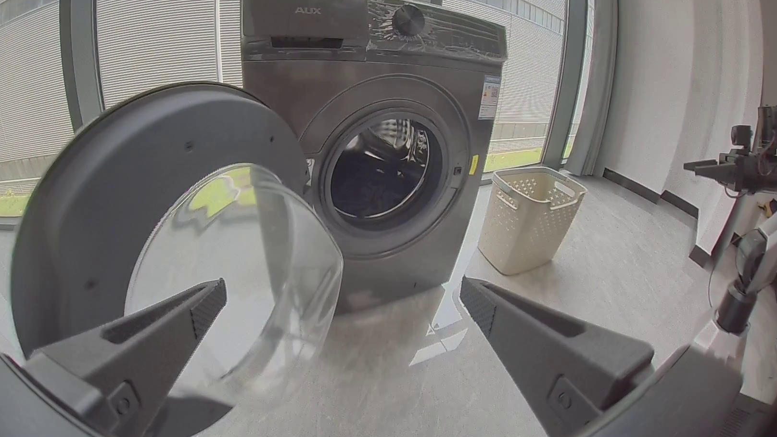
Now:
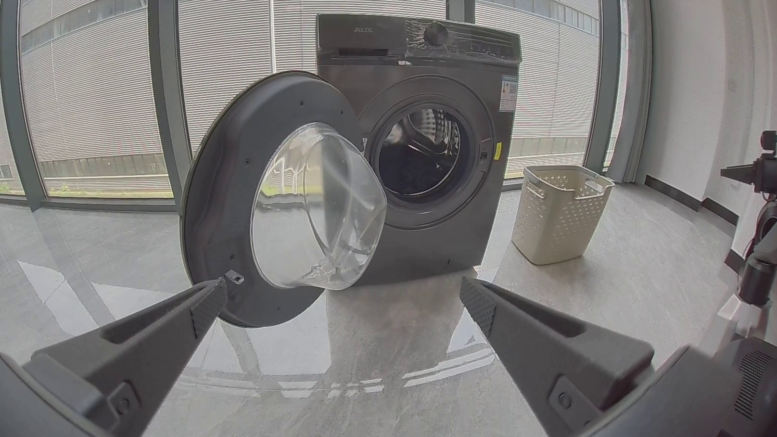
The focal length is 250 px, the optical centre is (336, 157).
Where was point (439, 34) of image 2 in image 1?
[412, 20]
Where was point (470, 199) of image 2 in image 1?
[440, 219]
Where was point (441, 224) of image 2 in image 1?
[407, 248]
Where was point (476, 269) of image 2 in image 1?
[444, 286]
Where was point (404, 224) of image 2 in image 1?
[364, 253]
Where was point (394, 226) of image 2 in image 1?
[353, 258]
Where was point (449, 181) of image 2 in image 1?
[416, 199]
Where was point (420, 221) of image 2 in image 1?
[383, 247]
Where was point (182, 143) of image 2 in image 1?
hidden
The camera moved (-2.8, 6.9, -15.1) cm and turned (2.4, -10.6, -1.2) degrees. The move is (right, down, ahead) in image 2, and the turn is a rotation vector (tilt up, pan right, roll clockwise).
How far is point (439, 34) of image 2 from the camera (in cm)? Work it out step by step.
In image 1: (412, 20)
Lens distortion: too large to triangulate
Estimated depth ≈ 55.2 cm
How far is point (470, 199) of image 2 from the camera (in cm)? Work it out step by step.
In image 1: (440, 219)
Lens distortion: too large to triangulate
Estimated depth ≈ 72.7 cm
